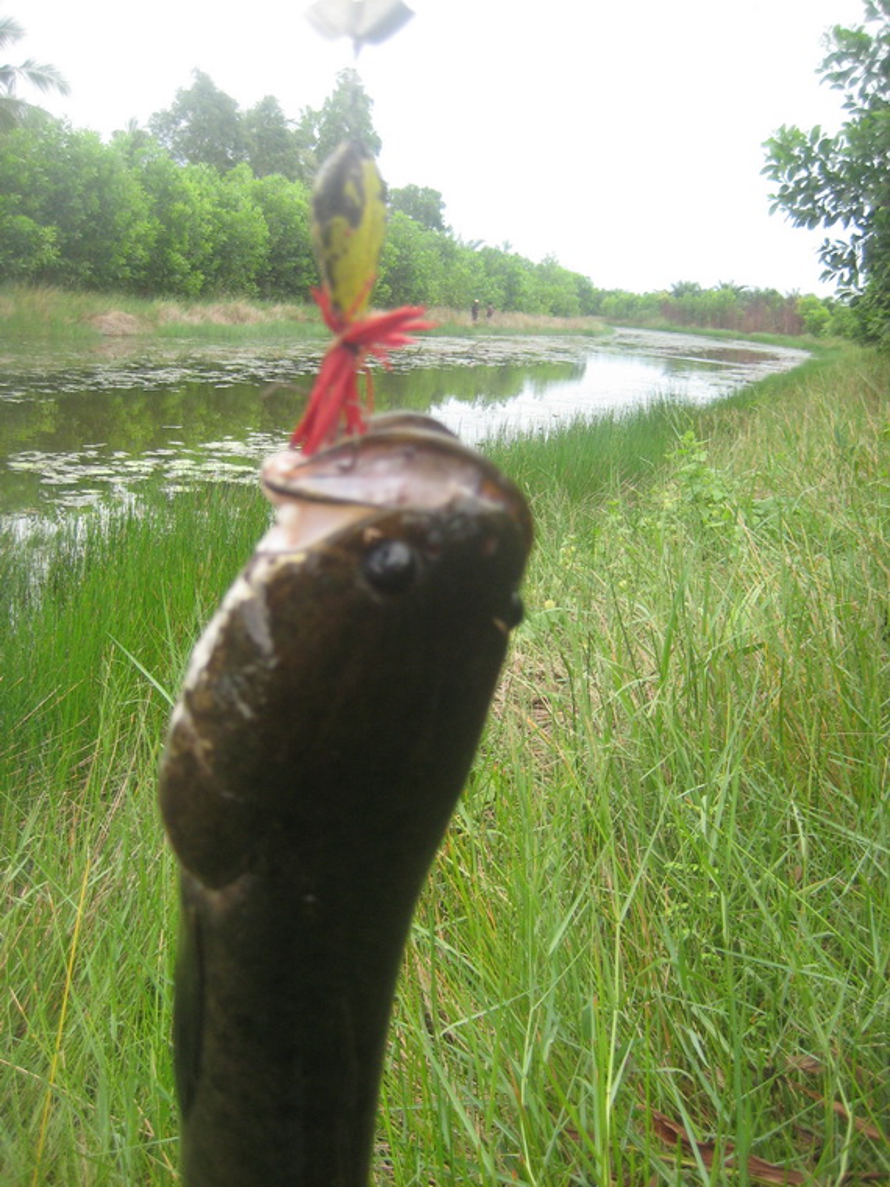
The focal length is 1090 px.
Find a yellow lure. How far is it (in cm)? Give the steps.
Pixel: (348, 227)
Edges: (347, 320), (348, 141)
Size in pixels = sqrt((348 - 347)**2 + (320 - 141)**2) = 179 px
Physical size ~ 4.5 cm
Distance = focal length * physical size / size in pixels = 1090 * 4.5 / 179 = 27.4 cm
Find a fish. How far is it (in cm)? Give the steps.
Pixel: (328, 789)
Edges: (241, 1183), (409, 414)
Size in pixels = sqrt((409 - 241)**2 + (1183 - 414)**2) = 787 px
Physical size ~ 19.9 cm
Distance = focal length * physical size / size in pixels = 1090 * 19.9 / 787 = 27.6 cm
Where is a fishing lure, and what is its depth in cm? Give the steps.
Pixel: (350, 294)
Edges: (331, 441), (356, 144)
Size in pixels = sqrt((356 - 331)**2 + (441 - 144)**2) = 298 px
Physical size ~ 7.6 cm
Distance = focal length * physical size / size in pixels = 1090 * 7.6 / 298 = 27.8 cm
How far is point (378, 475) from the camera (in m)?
0.254
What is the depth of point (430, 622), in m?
0.259
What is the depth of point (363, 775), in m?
0.271
